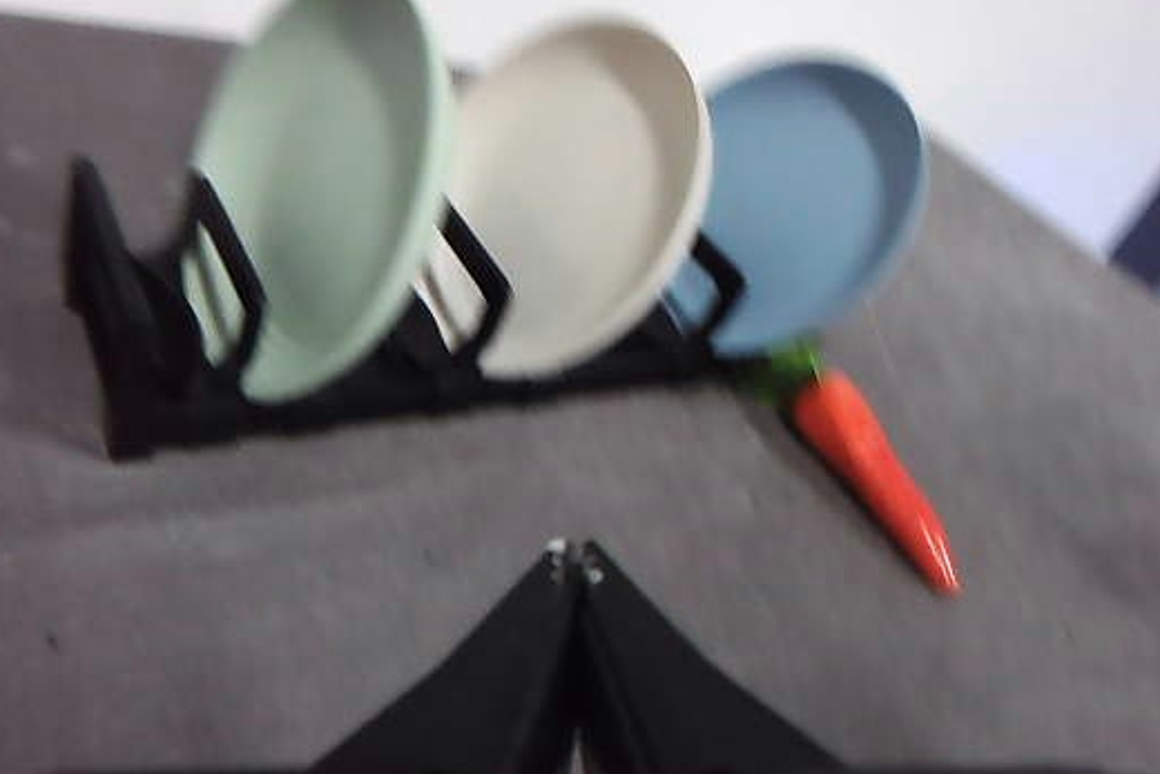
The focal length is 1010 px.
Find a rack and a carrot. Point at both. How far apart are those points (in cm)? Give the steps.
Rack: at (168, 398), depth ≈ 44.0 cm
Carrot: at (833, 415), depth ≈ 58.0 cm
Offset across the image ≈ 32.4 cm
Depth offset = 58.0 - 44.0 = 14.0 cm
Distance = √(offset across the image² + depth offset²) = √(32.4² + 14.0²) = 35.3 cm
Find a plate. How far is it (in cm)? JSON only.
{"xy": [326, 130], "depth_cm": 46.9}
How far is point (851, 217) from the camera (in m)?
0.592
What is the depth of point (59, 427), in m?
0.431
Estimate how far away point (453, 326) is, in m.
0.532
